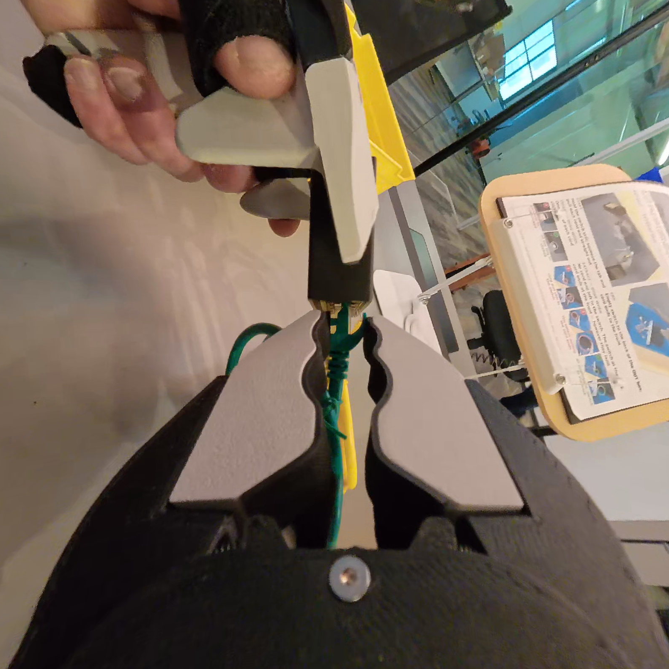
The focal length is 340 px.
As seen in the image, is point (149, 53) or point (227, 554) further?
point (149, 53)

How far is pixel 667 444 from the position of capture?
11.223 feet

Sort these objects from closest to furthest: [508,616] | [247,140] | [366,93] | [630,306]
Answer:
[508,616] → [247,140] → [630,306] → [366,93]

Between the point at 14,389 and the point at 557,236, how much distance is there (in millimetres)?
526

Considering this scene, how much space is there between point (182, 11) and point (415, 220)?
2.153 feet

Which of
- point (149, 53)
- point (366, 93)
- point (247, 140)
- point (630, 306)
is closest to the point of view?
point (247, 140)

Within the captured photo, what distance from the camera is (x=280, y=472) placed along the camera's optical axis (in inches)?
2.65

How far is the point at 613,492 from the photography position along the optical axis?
368.8cm

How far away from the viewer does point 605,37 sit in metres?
4.38

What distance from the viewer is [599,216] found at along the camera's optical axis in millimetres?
437

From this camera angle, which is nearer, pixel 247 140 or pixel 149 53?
pixel 247 140

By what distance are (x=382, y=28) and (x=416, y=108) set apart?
363.9 centimetres

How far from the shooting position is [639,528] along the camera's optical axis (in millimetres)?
3876

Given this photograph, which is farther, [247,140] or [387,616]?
[247,140]

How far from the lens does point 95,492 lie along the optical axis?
17.4cm

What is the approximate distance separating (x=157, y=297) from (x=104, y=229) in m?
0.05

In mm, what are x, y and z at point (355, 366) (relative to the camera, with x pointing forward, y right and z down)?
(384, 25, 36)

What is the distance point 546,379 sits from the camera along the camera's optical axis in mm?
370

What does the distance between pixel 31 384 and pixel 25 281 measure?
5.4 centimetres

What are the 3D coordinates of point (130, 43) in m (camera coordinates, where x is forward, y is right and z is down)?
(0.135, -0.076, -0.109)

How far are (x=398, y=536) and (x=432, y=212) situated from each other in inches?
140.73

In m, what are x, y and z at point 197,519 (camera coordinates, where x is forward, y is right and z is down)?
(0.060, -0.024, 0.033)

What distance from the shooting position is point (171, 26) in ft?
0.47
